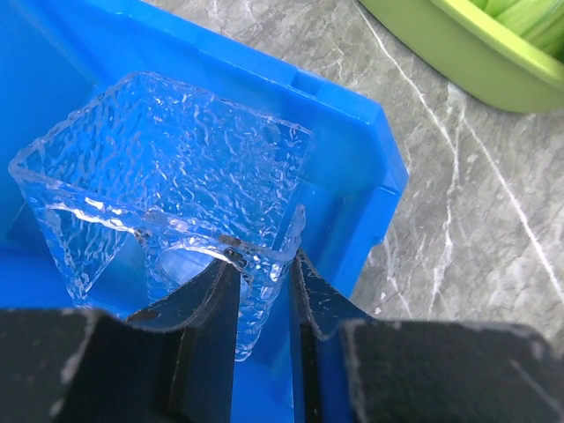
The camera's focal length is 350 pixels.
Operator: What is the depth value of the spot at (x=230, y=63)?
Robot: Estimated at 144 mm.
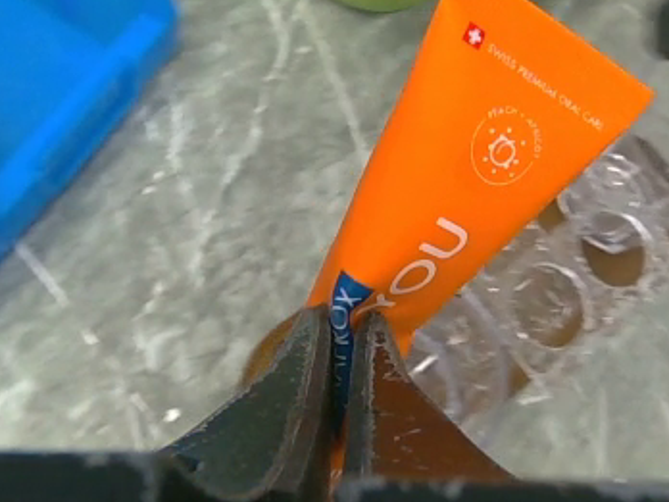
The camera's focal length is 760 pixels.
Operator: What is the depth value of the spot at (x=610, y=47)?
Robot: Estimated at 515 mm.
